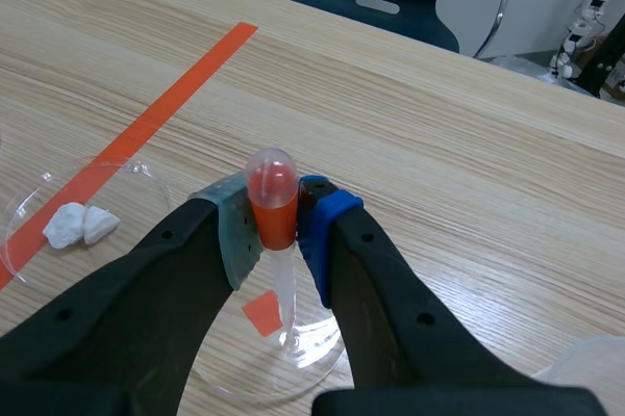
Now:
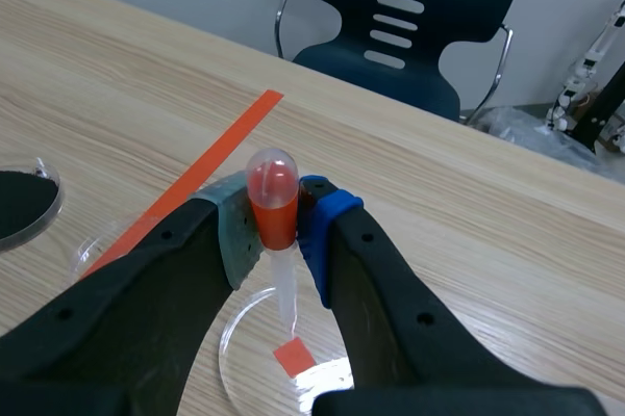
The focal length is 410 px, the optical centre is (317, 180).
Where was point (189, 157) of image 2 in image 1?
[148, 97]
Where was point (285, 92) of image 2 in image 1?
[261, 24]
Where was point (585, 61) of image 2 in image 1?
[593, 2]
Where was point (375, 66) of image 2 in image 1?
[368, 11]
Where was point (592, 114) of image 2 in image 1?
[598, 60]
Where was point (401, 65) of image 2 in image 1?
[396, 9]
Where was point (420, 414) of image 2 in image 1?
on the gripper
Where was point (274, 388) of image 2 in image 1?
[243, 348]
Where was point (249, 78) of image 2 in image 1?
[218, 10]
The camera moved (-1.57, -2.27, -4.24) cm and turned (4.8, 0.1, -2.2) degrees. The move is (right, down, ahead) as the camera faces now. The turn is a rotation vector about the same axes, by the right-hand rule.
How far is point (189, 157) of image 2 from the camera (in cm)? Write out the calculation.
Same point in image 1: (148, 97)
Lens distortion: small
Without the rotation = (148, 97) rotated by (-4.8, -0.1, 2.2) degrees = (152, 126)
Disparity in x = 152 - 189 = -37 px
Pixels from centre = 152 - 317 = -165 px
Depth = (focal length * move right - pixels from centre * move ahead) / disparity = (410 * (-1.57) - (-165) * (-4.24)) / (-37) = (-643.7 - 699.6) / (-37) = -1343.3 / (-37) = 36.3 cm
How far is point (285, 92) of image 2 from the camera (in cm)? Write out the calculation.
Same point in image 1: (261, 24)
Lens distortion: small
Without the rotation = (261, 24) rotated by (-4.8, -0.1, 2.2) degrees = (267, 60)
Disparity in y = 60 - 92 = -32 px
Pixels from centre = 60 - 180 = -120 px
Depth = (focal length * move down - pixels from centre * move ahead) / disparity = (410 * (-2.27) - (-120) * (-4.24)) / (-32) = (-930.7 - 508.8) / (-32) = -1439.5 / (-32) = 45.0 cm
